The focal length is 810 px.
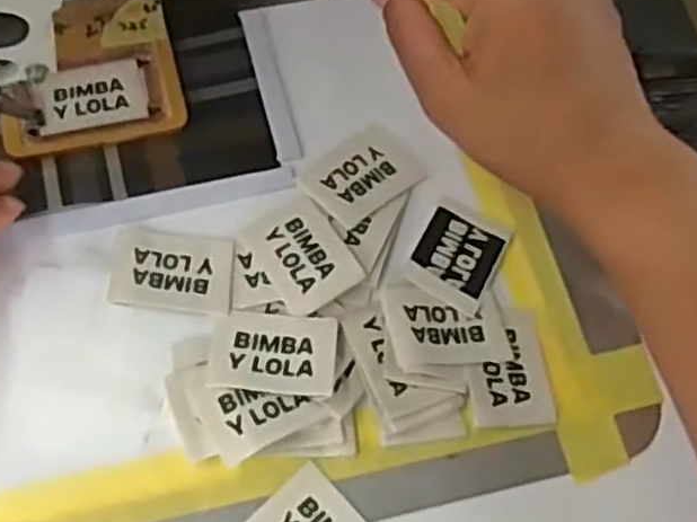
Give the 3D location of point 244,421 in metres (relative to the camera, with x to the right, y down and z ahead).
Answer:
(-0.040, 0.060, 0.304)

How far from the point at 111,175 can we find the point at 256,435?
130 mm

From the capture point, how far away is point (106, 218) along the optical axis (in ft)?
1.095

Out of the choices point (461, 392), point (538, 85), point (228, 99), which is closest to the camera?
point (538, 85)

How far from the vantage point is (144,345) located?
315 millimetres

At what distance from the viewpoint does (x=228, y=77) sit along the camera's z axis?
37.0 cm

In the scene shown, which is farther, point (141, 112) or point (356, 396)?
point (141, 112)

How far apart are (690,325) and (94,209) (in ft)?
0.764

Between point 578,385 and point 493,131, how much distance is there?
111mm

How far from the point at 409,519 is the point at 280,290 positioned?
10.1 cm

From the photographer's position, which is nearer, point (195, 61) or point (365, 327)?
point (365, 327)

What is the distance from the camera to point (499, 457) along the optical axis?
1.074ft

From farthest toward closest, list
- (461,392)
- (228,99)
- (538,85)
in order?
1. (228,99)
2. (461,392)
3. (538,85)

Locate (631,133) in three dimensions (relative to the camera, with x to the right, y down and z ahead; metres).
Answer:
(0.100, -0.046, 0.304)

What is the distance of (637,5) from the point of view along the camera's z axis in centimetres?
36.1

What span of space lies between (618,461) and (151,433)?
7.17 inches

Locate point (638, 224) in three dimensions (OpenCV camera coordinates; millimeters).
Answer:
(103, -13, 305)

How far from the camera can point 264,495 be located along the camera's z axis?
0.306m

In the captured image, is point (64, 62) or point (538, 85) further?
point (64, 62)

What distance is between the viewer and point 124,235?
0.331 m

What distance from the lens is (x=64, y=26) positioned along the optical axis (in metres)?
0.358

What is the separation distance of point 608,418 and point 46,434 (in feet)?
0.724

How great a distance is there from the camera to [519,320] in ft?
1.132
